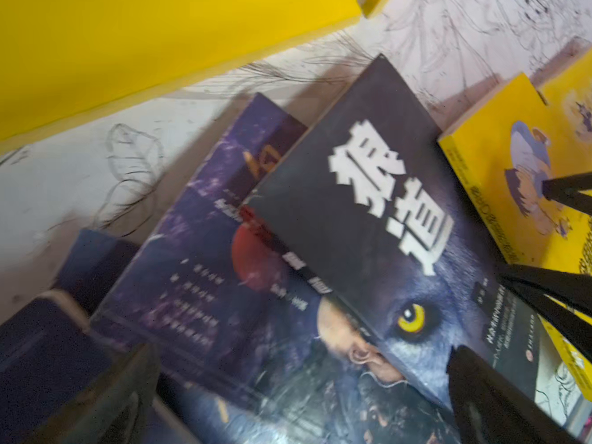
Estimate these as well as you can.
Q1. If the dark book @ (363, 202) got shoved away from the yellow book @ (526, 137), would it move to the right from the camera's view?
A1. no

Q2. Once the picture is given a quarter turn to the left, is the yellow book @ (526, 137) positioned higher or lower than the dark book @ (363, 202)?
A2. higher

